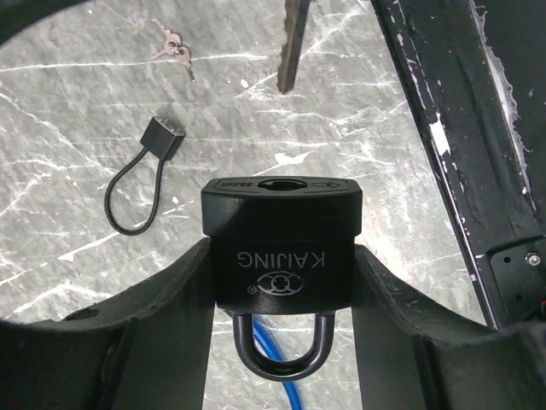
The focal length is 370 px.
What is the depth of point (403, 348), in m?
0.073
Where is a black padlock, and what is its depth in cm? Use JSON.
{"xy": [281, 222], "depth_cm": 12.4}
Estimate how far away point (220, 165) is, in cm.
37.5
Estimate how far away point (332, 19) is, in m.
0.326
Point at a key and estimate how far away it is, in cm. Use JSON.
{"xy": [286, 76], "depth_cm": 34.1}
